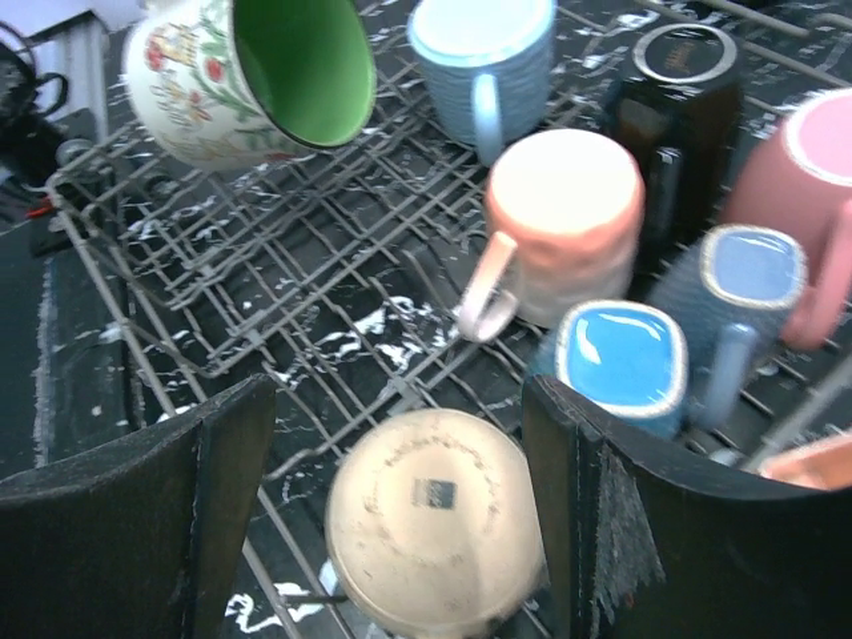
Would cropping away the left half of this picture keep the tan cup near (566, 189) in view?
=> yes
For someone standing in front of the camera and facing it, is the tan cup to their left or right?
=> left
